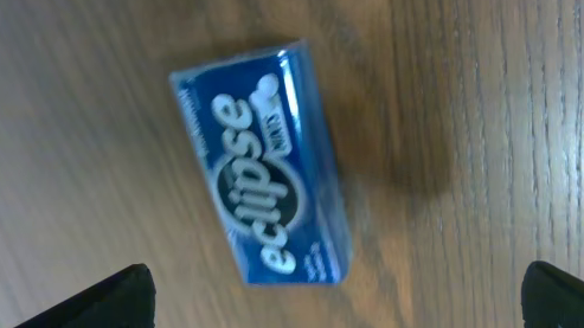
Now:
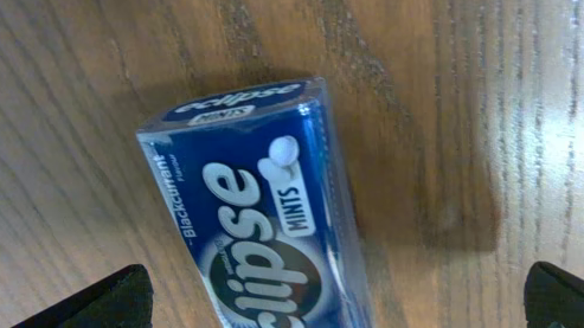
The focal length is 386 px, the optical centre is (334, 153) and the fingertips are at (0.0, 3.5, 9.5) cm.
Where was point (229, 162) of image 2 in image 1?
[231, 94]
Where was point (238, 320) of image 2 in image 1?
[238, 227]
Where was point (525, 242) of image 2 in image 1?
[477, 186]
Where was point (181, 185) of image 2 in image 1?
[199, 112]
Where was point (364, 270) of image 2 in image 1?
[342, 206]
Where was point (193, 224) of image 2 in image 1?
[206, 144]
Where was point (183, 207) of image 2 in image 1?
[200, 129]
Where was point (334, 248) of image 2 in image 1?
[308, 166]
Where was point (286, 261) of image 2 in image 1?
[271, 175]
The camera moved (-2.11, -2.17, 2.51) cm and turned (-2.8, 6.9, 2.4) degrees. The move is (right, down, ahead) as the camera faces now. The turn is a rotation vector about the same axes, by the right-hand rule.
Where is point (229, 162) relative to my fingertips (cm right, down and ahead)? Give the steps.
In image 1: (231, 94)
Lens distortion: small
Without the rotation = (231, 94) rotated by (2.8, -6.9, -2.4) degrees = (175, 77)
Shift in y = 77 - 162 = -85 px
Pixels from centre = 77 - 153 = -76 px
Depth = (focal length × move down - pixels from centre × move ahead) / shift = (386 × (-2.17) - (-76) × 2.51) / (-85) = (-837.62 - (-190.76)) / (-85) = -646.86 / (-85) = 7.6 cm
Right of the camera = (x - centre x) × depth / focal length = (229 - 334) × 7.6 / 386 = -2.1 cm
Down from the camera = (y - centre y) × depth / focal length = (162 - 153) × 7.6 / 386 = 0.2 cm
Offset = (right, down, depth) - fingertips = (-2.1, 0.2, 7.6) - (0.0, 3.5, 9.5) = (-2.1, -3.3, -1.9) cm
Between the fingers? no
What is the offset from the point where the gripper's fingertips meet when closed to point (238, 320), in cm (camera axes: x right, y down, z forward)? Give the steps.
In image 1: (238, 227)
Lens distortion: small
Without the rotation = (238, 227) rotated by (2.8, -6.9, -2.4) degrees = (191, 215)
Shift in y = 215 - 320 = -105 px
Pixels from centre = 215 - 153 = 62 px
Depth = (focal length × move down - pixels from centre × move ahead) / shift = (386 × (-2.17) - 62 × 2.51) / (-105) = (-837.62 - 155.62) / (-105) = -993.24 / (-105) = 9.5 cm
Right of the camera = (x - centre x) × depth / focal length = (238 - 334) × 9.5 / 386 = -2.4 cm
Down from the camera = (y - centre y) × depth / focal length = (320 - 153) × 9.5 / 386 = 4.1 cm
Offset = (right, down, depth) - fingertips = (-2.4, 4.1, 9.5) - (0.0, 3.5, 9.5) = (-2.4, 0.6, 0.0) cm
Between the fingers? maybe
